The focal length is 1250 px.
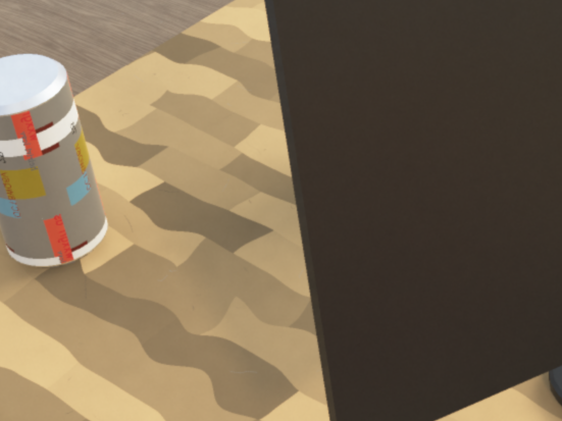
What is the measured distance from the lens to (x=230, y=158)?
86.2cm

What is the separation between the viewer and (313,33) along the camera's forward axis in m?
0.386

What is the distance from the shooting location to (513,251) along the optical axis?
47.5 centimetres

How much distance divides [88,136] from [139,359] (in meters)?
0.248

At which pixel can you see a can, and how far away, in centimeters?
[34,159], 73.7 centimeters

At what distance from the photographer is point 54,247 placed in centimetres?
77.6

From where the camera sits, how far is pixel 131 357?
0.715 metres

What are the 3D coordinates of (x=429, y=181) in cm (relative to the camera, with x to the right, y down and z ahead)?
(5.3, -1.0, 43.8)

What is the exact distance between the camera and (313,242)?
431 mm

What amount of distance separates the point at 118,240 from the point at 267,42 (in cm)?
25.3

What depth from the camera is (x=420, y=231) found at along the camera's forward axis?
44.9 centimetres

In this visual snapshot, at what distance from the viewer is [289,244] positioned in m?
0.778

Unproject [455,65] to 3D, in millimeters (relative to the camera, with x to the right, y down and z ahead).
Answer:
(58, -48, 416)
